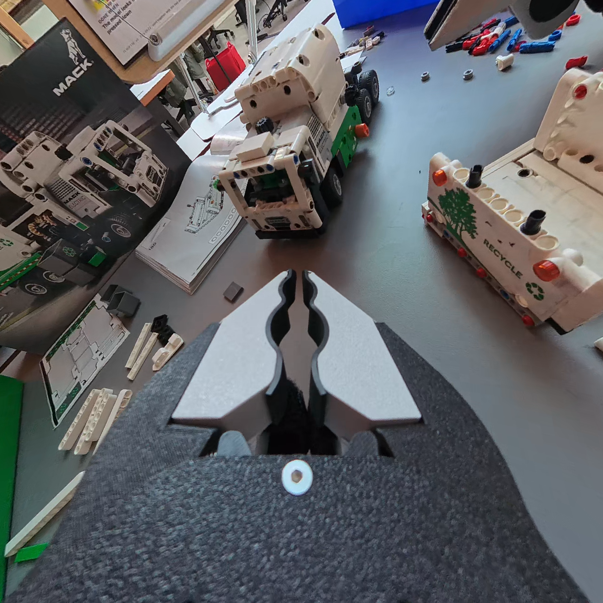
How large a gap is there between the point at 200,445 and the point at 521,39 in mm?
378

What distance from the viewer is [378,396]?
2.74 inches

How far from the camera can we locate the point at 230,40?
4.38 metres

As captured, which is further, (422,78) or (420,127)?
(422,78)

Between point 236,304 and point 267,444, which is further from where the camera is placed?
point 236,304

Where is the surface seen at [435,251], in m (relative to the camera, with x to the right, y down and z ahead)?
(0.088, -0.033, 0.166)

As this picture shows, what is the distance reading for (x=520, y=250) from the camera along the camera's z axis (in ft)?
0.34

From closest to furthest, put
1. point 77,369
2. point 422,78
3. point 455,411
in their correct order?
1. point 455,411
2. point 422,78
3. point 77,369

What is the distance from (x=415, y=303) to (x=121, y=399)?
258 mm

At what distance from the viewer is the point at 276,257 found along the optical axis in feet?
0.77

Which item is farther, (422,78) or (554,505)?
(422,78)

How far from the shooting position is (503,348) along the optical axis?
126mm

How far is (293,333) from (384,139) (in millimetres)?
206

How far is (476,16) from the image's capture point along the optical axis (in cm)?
14.9

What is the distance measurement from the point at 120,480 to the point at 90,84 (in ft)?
1.41

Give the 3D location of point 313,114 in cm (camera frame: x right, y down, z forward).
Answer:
(0.9, -13.5, 18.3)

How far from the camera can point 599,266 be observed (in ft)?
0.38

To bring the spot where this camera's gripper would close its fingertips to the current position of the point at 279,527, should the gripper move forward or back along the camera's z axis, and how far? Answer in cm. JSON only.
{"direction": "back", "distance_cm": 10.9}

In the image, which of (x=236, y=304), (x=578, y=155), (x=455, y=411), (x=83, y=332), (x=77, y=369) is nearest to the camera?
(x=455, y=411)

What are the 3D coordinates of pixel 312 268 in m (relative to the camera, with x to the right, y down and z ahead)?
(0.009, -0.028, 0.208)

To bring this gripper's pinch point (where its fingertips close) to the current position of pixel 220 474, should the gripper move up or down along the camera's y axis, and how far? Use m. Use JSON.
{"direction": "down", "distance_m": 0.049}

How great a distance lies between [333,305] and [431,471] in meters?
0.07

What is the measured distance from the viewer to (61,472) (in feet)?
0.75

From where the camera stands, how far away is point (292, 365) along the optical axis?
0.17 meters

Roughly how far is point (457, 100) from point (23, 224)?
475 mm

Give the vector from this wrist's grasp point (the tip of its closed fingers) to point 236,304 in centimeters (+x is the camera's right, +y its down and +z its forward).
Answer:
(-5.9, 1.7, 7.5)

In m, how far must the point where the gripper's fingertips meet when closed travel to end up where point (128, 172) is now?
0.35
